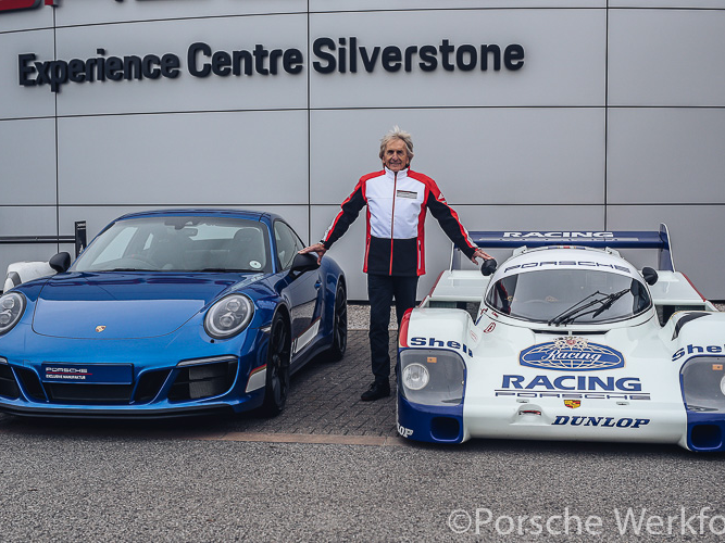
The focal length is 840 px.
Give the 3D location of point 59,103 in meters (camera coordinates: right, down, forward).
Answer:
(-4.23, -2.34, 11.69)

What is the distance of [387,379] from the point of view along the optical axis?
234 inches

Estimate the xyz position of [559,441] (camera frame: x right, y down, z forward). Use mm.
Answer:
(1085, 938, 4639)

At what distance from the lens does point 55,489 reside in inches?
152

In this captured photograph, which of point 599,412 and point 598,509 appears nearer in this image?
point 598,509

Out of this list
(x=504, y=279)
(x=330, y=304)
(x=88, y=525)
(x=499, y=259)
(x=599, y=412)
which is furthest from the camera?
(x=499, y=259)

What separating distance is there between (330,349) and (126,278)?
7.68 feet

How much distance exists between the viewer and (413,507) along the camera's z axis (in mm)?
3615

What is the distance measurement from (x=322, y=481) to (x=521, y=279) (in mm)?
2165

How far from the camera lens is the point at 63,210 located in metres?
11.8

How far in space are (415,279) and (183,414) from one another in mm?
2042

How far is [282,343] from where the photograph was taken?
18.0 feet

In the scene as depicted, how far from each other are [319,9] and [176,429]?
288 inches

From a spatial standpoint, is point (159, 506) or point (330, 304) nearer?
point (159, 506)

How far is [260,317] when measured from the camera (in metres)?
5.04

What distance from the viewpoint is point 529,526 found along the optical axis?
3.38 m

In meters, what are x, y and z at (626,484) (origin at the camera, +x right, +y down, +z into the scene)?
(1.23, 0.99, 3.92)

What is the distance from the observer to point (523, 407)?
4403mm

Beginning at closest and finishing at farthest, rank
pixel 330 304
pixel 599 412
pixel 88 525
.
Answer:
pixel 88 525 < pixel 599 412 < pixel 330 304

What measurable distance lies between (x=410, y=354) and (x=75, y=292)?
214cm

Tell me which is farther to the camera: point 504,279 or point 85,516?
point 504,279

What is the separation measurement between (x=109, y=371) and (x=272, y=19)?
7.46 metres

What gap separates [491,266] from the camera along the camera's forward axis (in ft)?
19.1
